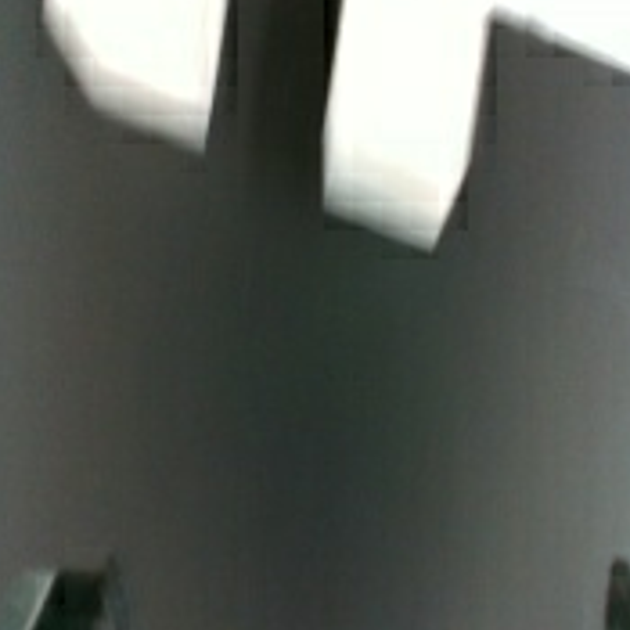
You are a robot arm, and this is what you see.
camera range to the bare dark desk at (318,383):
6.6 inches
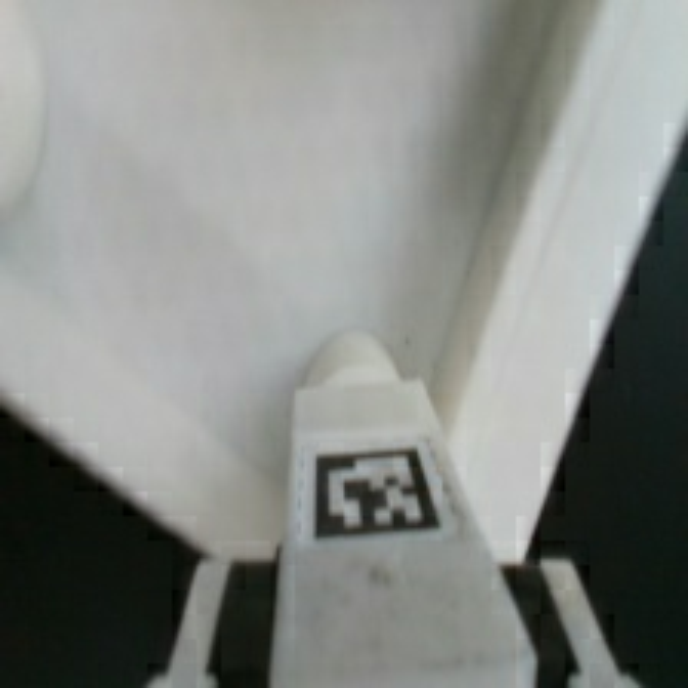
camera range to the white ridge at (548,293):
4.7 inches
